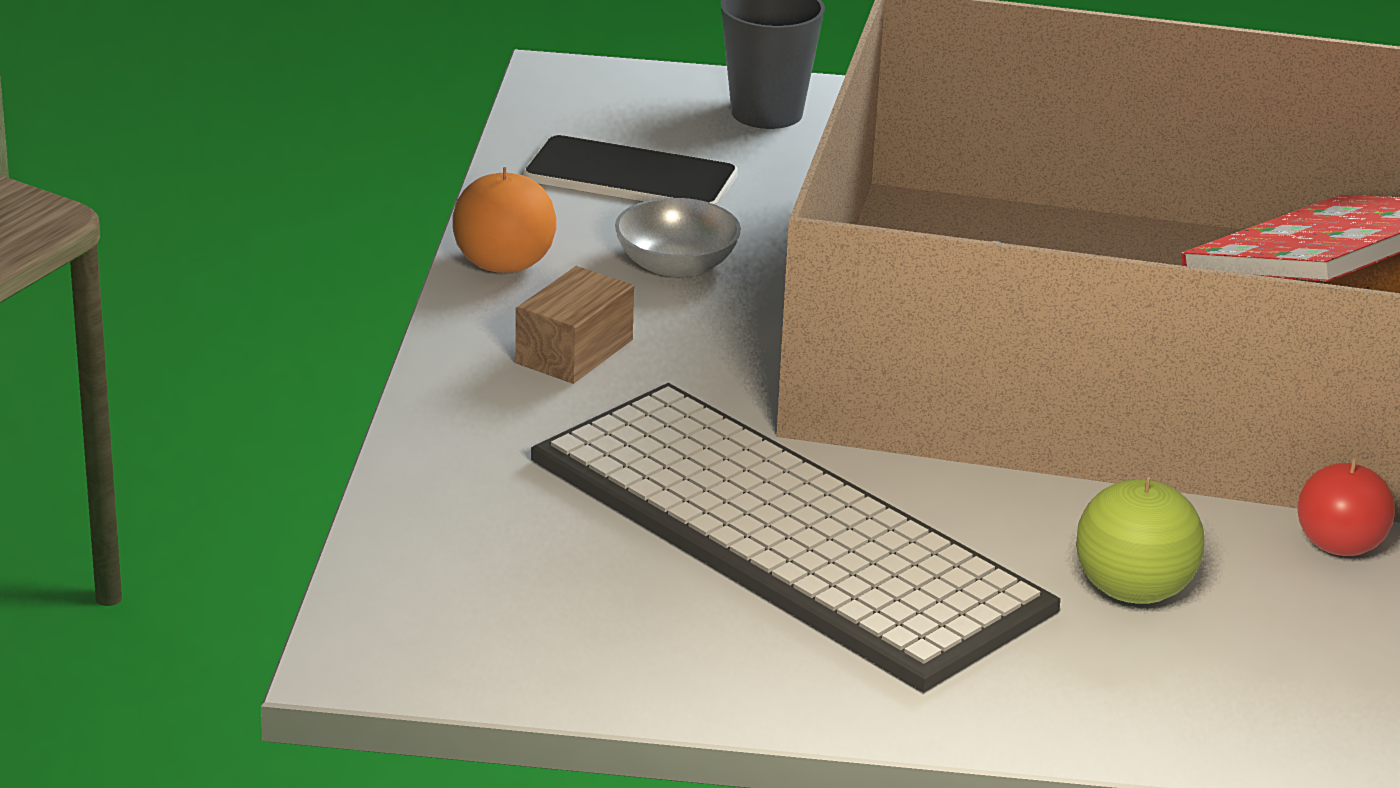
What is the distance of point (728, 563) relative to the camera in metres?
2.020

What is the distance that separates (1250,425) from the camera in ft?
6.886

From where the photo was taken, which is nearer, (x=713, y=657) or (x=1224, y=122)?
(x=713, y=657)

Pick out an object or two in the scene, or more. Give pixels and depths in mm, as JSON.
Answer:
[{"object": "book", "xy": [1309, 241], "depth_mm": 2228}, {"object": "phone", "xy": [628, 171], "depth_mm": 2501}]

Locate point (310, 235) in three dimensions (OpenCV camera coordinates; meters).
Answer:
(-0.506, -0.206, 4.085)

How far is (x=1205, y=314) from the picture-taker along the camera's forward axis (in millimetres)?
2064

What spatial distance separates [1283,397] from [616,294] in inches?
18.96

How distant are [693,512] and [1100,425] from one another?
28.7cm

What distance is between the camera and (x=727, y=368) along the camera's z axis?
2257mm

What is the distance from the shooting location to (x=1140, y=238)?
2446 millimetres

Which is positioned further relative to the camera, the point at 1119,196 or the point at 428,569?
the point at 1119,196

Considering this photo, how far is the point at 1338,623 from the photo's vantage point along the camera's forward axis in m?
2.008

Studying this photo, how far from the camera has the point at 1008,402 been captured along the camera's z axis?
212.7 centimetres

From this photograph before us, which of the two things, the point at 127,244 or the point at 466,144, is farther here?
the point at 466,144

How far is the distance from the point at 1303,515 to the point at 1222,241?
0.926 ft

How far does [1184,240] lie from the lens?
8.023ft

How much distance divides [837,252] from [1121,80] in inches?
16.81

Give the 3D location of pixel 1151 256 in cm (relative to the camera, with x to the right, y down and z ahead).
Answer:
(34.8, -10.6, 242.1)
